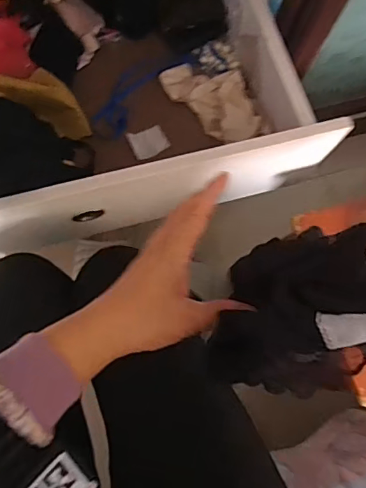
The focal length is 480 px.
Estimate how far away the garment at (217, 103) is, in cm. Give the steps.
Opposite edges: (159, 75), (261, 131)
Actual span ~ 17.0 cm
Span in the image = sqrt((261 - 159)**2 + (131 - 75)**2) = 116 px
Depth = focal length * actual span / span in the image = 480 * 17.0 / 116 = 70.3 cm
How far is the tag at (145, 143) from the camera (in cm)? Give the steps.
Opposite edges: (131, 150), (165, 134)
Actual span ~ 5.3 cm
Span in the image = sqrt((165 - 131)**2 + (150 - 134)**2) = 38 px
Depth = focal length * actual span / span in the image = 480 * 5.3 / 38 = 66.9 cm
